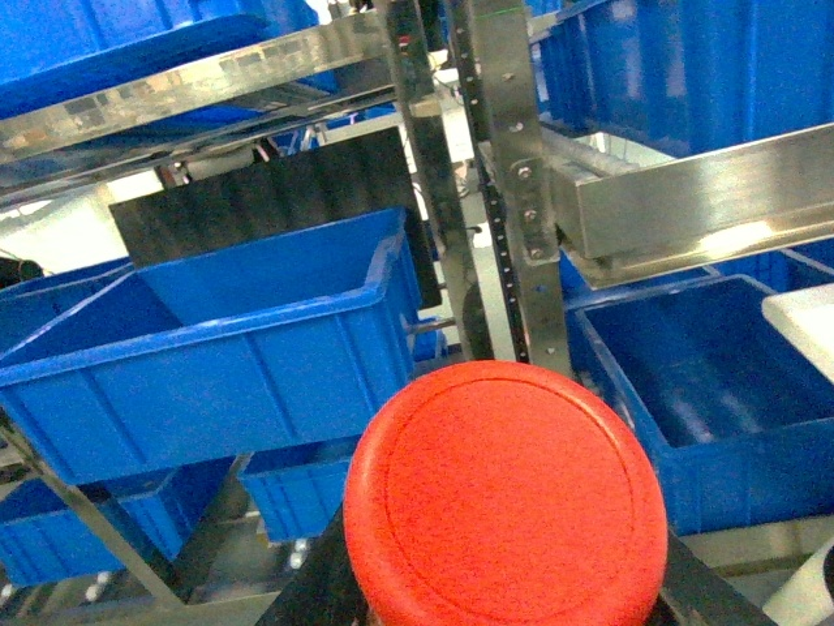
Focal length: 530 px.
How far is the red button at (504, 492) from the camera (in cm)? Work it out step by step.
Real size: about 3.9 cm
Edge pixels: (344, 492), (661, 492)
Size in pixels = 661 - 344 = 317 px
Depth = focal length * real size / size in pixels = 530 * 3.9 / 317 = 6.5 cm
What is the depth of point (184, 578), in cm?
97.6
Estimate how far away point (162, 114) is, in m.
0.497
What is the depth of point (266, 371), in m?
0.552
